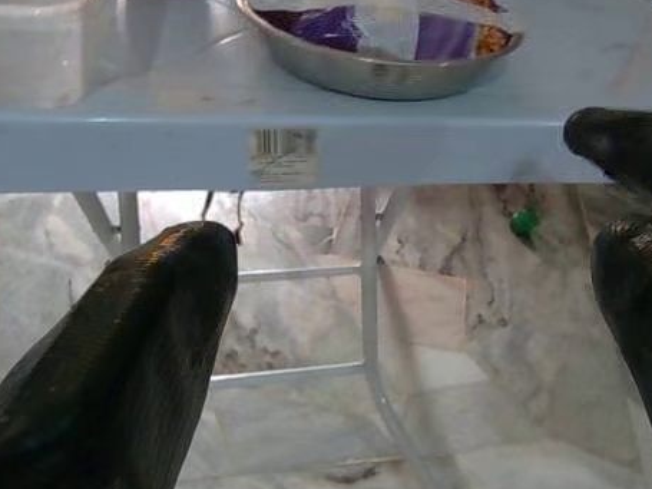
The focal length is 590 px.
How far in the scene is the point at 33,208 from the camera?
1.33m

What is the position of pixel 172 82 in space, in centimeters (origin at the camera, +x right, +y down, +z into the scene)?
(-8.2, -8.7, 31.7)

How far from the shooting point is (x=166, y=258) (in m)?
0.08

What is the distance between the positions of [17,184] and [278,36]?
147 mm

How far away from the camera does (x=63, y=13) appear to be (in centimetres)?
24.4

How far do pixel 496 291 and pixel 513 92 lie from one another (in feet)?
3.10

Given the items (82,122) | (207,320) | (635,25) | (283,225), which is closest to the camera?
(207,320)

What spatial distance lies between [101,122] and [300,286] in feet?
3.05

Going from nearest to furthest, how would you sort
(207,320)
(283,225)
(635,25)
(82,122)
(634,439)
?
1. (207,320)
2. (82,122)
3. (635,25)
4. (634,439)
5. (283,225)

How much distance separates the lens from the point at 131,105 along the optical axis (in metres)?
0.29

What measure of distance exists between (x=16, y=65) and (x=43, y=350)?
0.23m

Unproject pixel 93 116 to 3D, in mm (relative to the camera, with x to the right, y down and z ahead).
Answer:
(-108, -60, 280)

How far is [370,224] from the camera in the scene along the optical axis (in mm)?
849

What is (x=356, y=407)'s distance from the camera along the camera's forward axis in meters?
1.00

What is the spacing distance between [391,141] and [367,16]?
8.0cm

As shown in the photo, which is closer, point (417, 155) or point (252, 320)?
point (417, 155)

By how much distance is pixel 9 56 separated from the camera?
0.26m

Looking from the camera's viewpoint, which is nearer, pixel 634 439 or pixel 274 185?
pixel 274 185

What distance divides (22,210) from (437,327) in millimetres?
930

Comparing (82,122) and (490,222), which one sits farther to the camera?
(490,222)

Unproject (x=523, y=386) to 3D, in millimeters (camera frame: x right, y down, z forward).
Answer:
(366, 263, 1059)

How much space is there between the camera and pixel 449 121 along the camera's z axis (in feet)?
1.01

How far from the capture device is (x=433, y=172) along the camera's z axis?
0.32m
